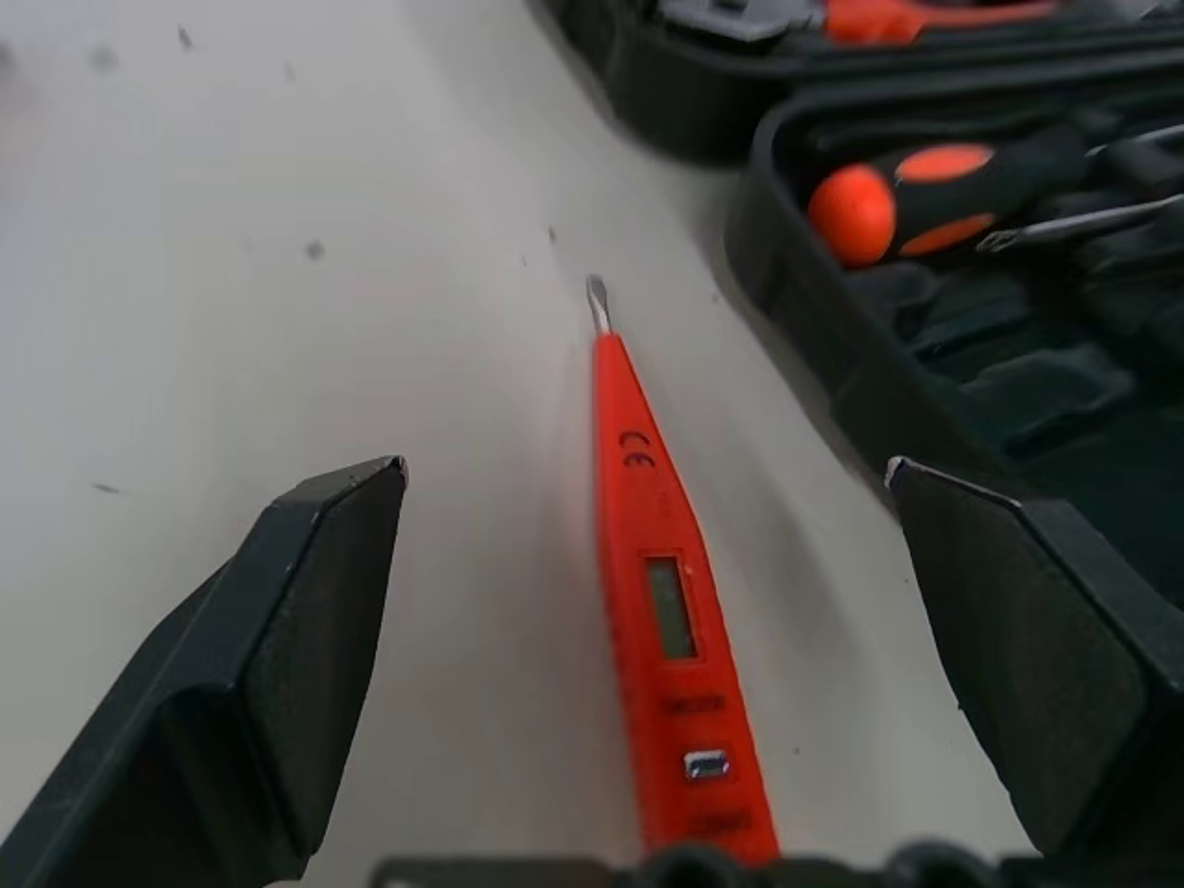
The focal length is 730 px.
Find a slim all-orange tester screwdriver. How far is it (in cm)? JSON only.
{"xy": [696, 768], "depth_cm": 10.4}
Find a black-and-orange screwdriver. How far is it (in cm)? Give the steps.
Position in the image: (914, 202)
Endpoints: (957, 142), (975, 233)
Size in the image = sqrt((975 - 957)^2 + (233 - 142)^2) = 93 px
True size ≈ 2.3 cm
Depth = focal length * true size / size in the image = 730 * 2.3 / 93 = 18.1 cm
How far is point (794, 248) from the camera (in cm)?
15.0
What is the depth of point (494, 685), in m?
0.106
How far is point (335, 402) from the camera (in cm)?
13.2
